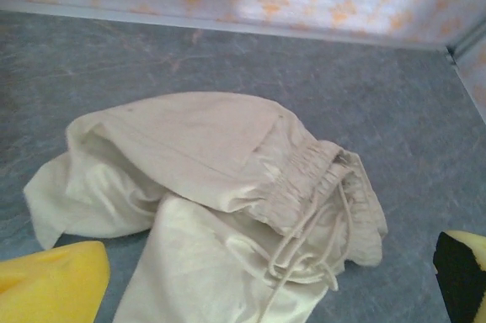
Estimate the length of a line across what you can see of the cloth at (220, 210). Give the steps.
True size ≈ 38.4 cm
Opposite edges: (30, 210), (381, 210)
Apparent size = 381 − 30 = 351 px
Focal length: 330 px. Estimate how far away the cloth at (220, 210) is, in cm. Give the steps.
Depth = focal length × true size ÷ apparent size = 330 × 38.4 ÷ 351 = 36.1 cm
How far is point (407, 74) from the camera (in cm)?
65.7
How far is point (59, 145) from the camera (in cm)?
38.1
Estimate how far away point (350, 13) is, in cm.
64.1
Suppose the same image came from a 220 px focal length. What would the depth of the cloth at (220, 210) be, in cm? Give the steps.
Depth = focal length × true size ÷ apparent size = 220 × 38.4 ÷ 351 = 24.1 cm
